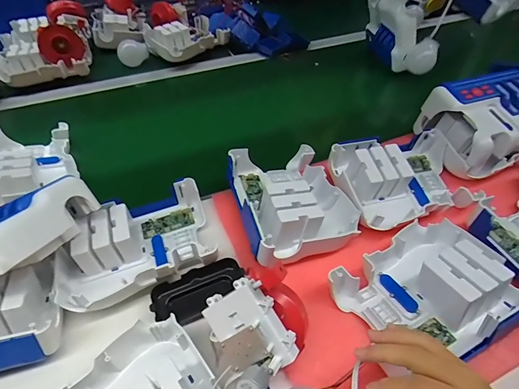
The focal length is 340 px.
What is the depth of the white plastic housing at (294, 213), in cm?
46.4
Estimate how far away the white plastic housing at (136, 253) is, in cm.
43.0
